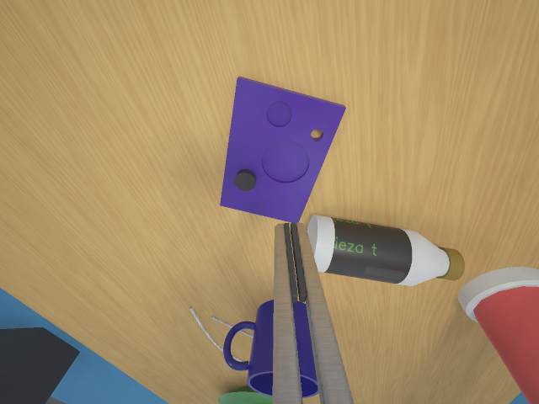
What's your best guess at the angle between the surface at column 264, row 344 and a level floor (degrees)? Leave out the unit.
89

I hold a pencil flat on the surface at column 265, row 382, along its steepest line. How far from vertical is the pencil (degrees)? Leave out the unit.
0

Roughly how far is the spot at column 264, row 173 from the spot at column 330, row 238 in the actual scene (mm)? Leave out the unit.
80

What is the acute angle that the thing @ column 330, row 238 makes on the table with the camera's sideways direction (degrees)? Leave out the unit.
8

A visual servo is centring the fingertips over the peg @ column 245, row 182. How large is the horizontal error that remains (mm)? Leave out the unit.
50

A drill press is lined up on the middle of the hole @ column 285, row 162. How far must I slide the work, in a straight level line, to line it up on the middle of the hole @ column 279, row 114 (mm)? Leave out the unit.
40

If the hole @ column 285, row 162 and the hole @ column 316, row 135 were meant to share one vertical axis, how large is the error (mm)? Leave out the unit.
34

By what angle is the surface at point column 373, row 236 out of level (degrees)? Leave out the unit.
74

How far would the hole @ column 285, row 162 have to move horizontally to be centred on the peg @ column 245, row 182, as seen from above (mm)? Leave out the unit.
38

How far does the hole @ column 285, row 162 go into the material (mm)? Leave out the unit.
3

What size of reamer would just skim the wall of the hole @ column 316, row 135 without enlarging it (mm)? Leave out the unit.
10

